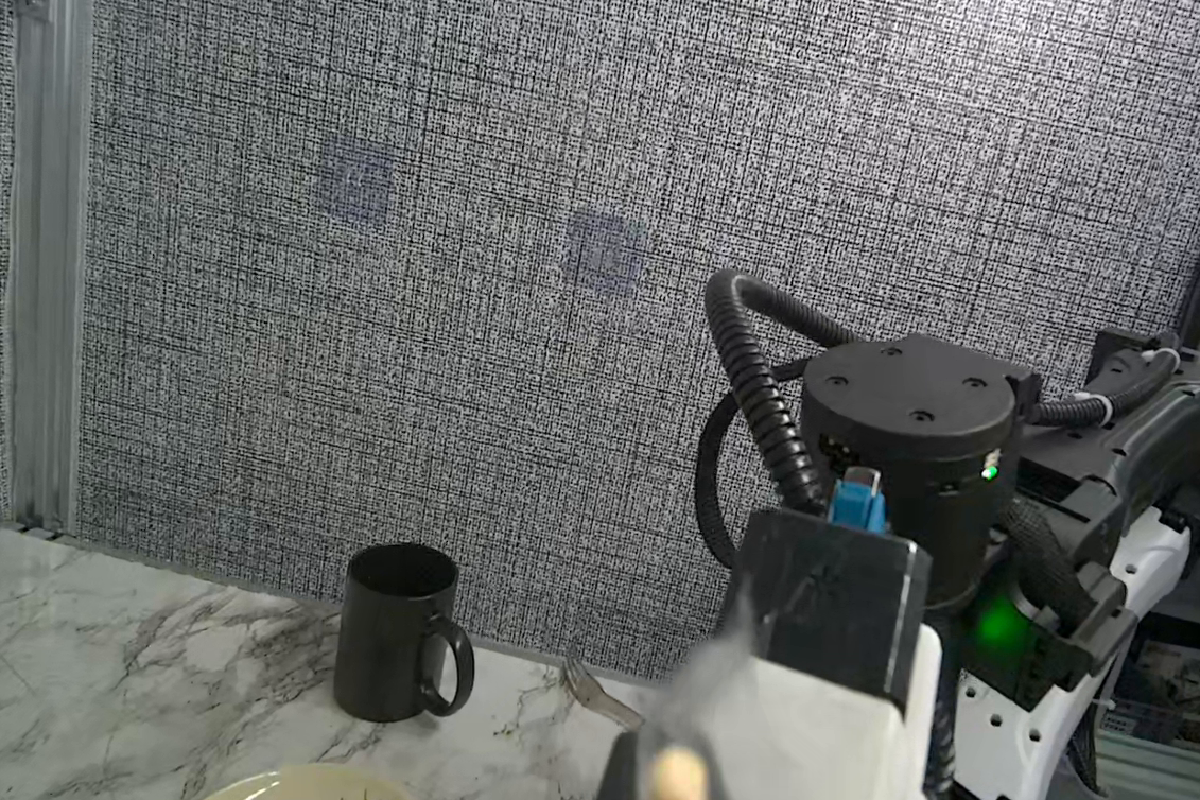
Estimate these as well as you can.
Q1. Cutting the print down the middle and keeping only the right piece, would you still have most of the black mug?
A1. no

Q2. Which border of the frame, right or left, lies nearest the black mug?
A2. left

